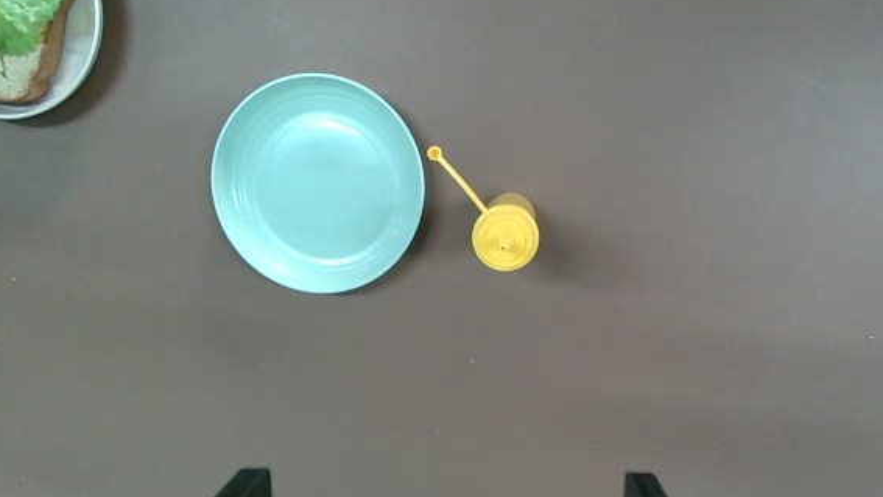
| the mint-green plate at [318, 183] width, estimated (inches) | 7.9 |
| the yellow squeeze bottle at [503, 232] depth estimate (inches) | 16.6 |
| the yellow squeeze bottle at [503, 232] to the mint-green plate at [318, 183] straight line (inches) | 9.0 |
